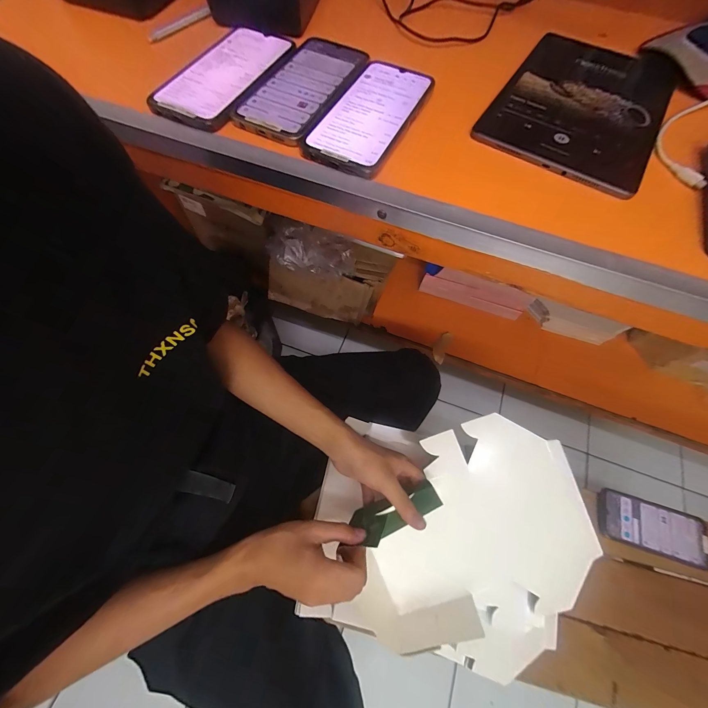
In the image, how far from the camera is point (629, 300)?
0.866 feet

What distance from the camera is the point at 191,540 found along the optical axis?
0.341m

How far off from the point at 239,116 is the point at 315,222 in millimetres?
121

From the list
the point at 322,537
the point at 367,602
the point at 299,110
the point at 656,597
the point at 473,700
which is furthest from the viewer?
the point at 473,700

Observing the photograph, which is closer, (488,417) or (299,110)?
(299,110)

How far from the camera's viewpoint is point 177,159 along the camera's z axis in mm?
312

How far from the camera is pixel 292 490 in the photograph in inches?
21.35

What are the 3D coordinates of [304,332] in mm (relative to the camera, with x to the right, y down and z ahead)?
(-192, -82, 1189)

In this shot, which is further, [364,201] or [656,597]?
[656,597]

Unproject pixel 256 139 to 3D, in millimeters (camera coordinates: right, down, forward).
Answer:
(-95, -209, 298)

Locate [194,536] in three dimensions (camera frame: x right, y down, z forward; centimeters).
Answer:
(-17.9, 20.5, 34.4)

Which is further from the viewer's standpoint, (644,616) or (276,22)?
(644,616)

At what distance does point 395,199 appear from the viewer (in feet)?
0.881

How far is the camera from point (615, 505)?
527mm

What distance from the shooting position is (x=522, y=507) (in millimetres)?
439

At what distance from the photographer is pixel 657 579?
496mm

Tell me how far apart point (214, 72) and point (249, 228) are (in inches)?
14.82

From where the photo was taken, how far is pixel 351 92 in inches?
12.60

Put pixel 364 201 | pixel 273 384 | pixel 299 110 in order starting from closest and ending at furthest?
pixel 364 201, pixel 299 110, pixel 273 384

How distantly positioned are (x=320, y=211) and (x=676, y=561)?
0.766m

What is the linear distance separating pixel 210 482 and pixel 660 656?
708 millimetres

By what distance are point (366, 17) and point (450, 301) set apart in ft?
2.035

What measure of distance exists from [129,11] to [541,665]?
1045 mm
